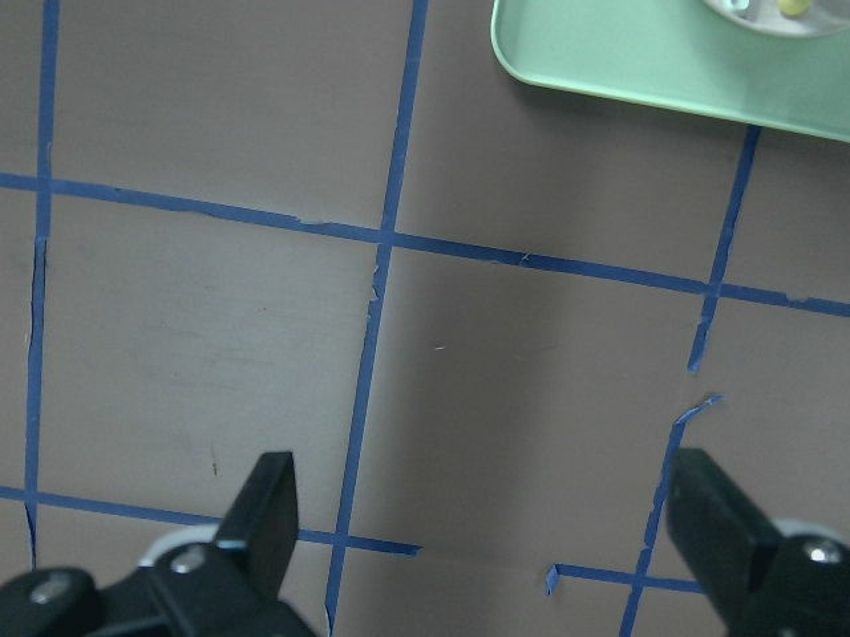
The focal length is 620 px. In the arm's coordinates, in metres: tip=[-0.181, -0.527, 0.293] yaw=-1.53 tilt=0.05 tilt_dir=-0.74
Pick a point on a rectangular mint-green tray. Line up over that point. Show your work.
Rectangular mint-green tray: pixel (671, 53)
Spot straight below the gripper: (446, 303)
Error right in the image: about 0.152 m
Error up in the image: about 0.165 m
Image right, in the arm's axes = (cos(yaw), sin(yaw)) = (cos(-1.53), sin(-1.53)) = (0.041, -0.999)
Image up, in the arm's axes = (-sin(yaw), cos(yaw)) = (0.999, 0.041)
Move = error right * image right + error up * image up = 0.152 * (0.041, -0.999) + 0.165 * (0.999, 0.041) = (0.171, -0.145) m
Goal = tip + move = (-0.181, -0.527) + (0.171, -0.145) = (-0.010, -0.672) m
Length of the move = sqrt(0.171^2 + (-0.145)^2) = 0.224 m
Lined up before the move (within 0.02 m)? 0.224 >= 0.02, so no
